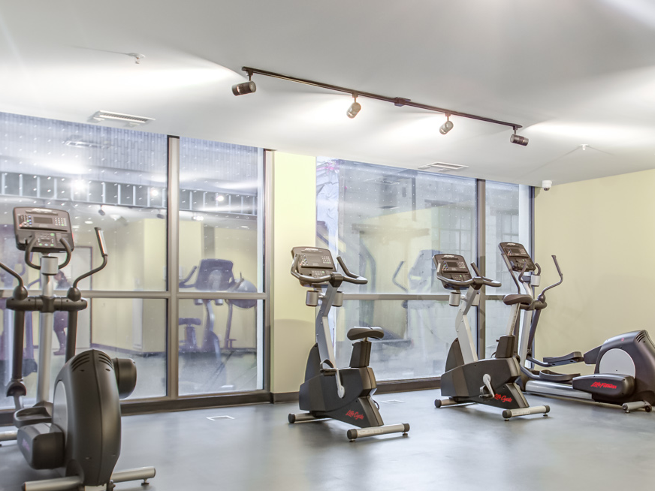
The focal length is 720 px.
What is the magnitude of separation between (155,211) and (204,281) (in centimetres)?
81

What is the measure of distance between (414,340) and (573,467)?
14.1ft

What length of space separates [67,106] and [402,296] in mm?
3981

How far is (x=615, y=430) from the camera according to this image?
18.0 feet

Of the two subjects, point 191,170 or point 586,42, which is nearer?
point 586,42

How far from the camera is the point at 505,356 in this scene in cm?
657

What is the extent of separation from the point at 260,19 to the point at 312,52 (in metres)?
0.57

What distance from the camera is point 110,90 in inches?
223

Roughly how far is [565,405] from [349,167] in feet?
11.7

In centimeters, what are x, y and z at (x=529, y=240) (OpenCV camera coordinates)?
(272, -6, 939)

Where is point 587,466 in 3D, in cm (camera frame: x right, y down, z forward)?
(162, 138, 428)

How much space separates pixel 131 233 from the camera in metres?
7.18

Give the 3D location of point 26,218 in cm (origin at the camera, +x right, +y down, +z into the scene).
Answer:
(-192, -16, 504)

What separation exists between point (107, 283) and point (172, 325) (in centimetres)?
69

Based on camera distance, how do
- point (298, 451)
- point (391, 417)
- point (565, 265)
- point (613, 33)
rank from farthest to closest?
point (565, 265) > point (391, 417) > point (298, 451) > point (613, 33)

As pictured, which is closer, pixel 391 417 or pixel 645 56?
pixel 645 56

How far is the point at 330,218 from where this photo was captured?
8236 mm

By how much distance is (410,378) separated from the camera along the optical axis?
831 cm

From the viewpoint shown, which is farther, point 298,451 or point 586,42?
point 298,451

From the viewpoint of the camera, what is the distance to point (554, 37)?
4134 mm

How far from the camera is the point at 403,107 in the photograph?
5849 millimetres

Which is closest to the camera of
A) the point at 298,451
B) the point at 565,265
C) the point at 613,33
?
the point at 613,33

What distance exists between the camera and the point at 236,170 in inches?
303
